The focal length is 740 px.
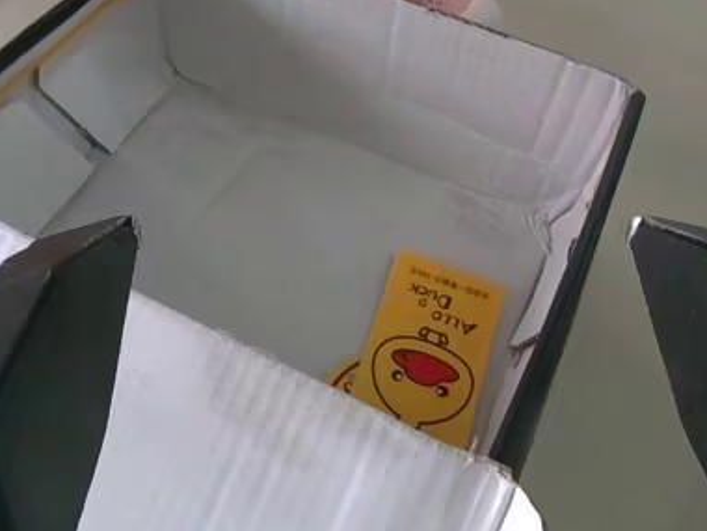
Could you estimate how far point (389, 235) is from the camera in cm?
25.5

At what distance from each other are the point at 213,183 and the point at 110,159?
41 millimetres

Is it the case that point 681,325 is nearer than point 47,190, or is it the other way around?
point 681,325

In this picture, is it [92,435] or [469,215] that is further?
[469,215]

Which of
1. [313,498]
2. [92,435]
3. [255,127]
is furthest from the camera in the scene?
[255,127]

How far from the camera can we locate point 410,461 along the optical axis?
147mm

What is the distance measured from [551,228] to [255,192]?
0.105 m

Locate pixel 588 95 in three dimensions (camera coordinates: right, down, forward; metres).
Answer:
(0.071, -0.052, 0.220)

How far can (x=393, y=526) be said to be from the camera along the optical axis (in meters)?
0.145

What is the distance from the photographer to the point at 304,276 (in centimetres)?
24.7

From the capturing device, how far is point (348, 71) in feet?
0.826

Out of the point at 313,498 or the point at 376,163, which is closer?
the point at 313,498

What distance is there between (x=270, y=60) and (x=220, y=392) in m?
0.147

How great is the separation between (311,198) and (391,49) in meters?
0.060

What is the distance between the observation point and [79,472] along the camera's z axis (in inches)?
3.13

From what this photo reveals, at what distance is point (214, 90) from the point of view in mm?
281

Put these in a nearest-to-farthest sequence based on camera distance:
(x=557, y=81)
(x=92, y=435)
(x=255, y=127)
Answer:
(x=92, y=435) → (x=557, y=81) → (x=255, y=127)

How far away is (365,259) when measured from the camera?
0.251 m

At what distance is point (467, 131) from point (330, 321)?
79mm

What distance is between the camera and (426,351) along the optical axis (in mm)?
234

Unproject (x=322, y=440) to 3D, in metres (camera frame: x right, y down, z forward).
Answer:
(-0.006, 0.035, 0.150)

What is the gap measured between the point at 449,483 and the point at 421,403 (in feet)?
0.261

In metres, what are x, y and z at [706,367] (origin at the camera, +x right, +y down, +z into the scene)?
(0.041, 0.012, 0.087)
